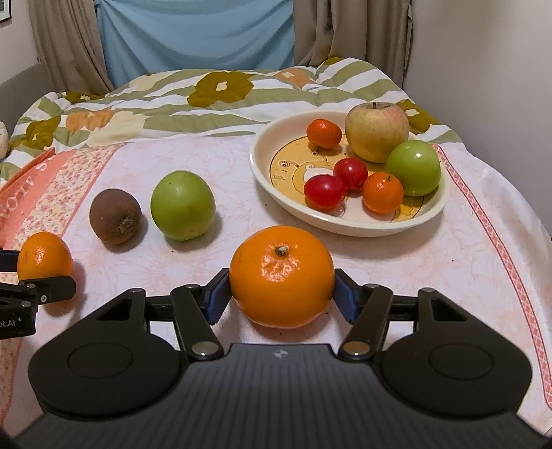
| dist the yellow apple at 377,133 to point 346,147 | 6 cm |
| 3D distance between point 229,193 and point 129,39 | 153 cm |
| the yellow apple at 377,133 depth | 23 cm |
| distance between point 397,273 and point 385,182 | 7 cm |
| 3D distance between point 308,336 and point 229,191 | 15 cm |
